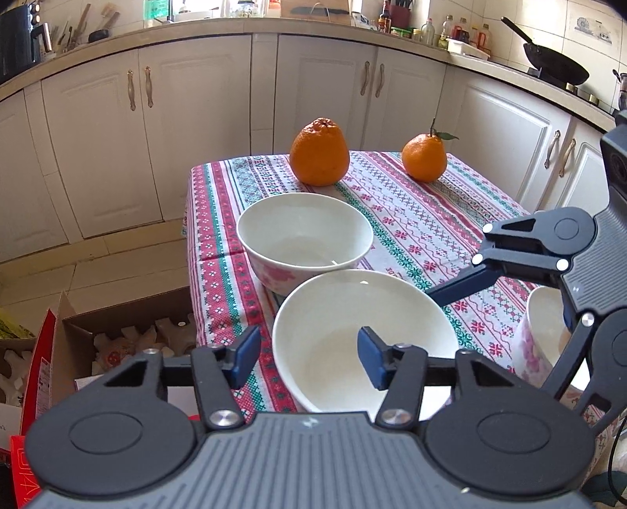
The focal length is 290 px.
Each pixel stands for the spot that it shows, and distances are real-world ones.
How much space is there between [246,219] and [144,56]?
2.800ft

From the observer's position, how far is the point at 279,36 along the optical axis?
74.0cm

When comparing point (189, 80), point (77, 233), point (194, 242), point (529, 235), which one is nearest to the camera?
point (529, 235)

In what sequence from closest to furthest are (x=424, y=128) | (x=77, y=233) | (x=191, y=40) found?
(x=191, y=40) < (x=77, y=233) < (x=424, y=128)

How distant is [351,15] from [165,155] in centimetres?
114.0

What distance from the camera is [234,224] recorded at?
0.313 meters

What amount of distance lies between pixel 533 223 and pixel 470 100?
1.134m

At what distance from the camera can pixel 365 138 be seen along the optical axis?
3.697 feet

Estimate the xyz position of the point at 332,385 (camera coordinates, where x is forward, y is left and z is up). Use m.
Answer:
(0.175, -0.014, -0.078)

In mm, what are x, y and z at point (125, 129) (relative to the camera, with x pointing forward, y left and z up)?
(758, 619, 449)

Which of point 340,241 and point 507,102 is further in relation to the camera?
point 507,102

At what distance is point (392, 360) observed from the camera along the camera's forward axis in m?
0.102

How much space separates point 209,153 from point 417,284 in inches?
36.26

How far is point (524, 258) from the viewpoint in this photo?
0.140m

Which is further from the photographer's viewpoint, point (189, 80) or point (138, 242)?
point (138, 242)

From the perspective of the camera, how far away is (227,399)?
0.066 m

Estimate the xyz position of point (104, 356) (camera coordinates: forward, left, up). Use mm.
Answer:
(531, 477, -217)

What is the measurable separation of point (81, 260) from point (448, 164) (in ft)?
4.493

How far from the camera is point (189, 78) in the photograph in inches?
29.21

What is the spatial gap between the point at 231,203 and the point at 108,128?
2.591ft

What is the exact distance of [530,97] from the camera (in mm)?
660

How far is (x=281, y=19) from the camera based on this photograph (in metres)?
0.673
